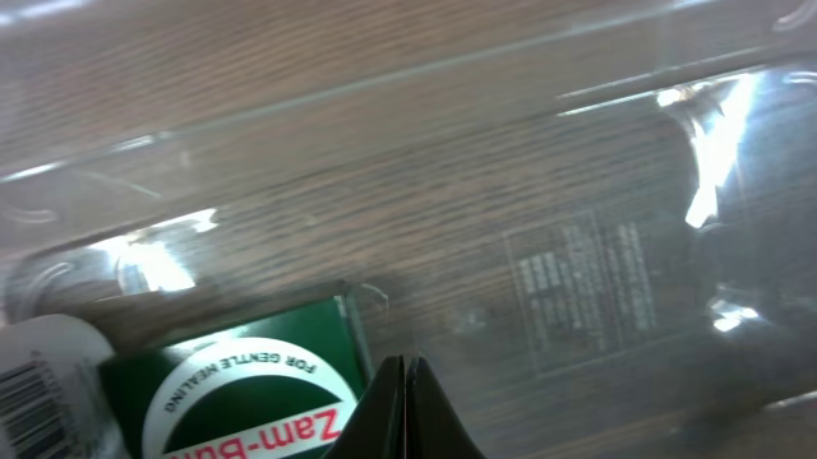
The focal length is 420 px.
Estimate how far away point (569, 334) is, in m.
0.136
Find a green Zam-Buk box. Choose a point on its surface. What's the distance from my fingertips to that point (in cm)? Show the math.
Where the fingertips would meet: pixel (406, 377), depth: about 9.5 cm
Green Zam-Buk box: pixel (245, 393), depth: about 11.1 cm
Ahead = object depth - fingertip depth = 11.1 - 9.5 = 1.6 cm
Right of the fingertips: about -4.4 cm
Down from the fingertips: about 1.0 cm
Distance = sqrt(ahead^2 + right^2 + down^2) = sqrt(1.6^2 + (-4.4)^2 + 1.0^2) = 4.8 cm
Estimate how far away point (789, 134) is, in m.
0.133
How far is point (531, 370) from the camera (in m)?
0.136
